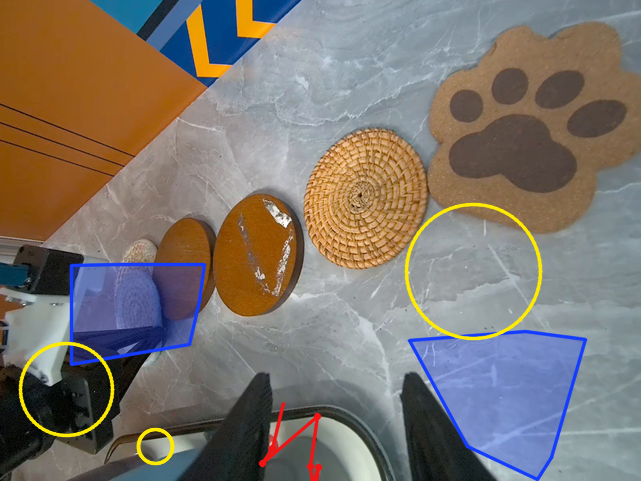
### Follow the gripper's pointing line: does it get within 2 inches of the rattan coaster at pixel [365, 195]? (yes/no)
yes

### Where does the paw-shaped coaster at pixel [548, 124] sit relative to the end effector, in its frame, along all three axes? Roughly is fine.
It needs 5 inches right, 3 inches up and 4 inches forward.

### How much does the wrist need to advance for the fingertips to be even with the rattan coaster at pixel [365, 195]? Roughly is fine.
About 6 inches along the axis.

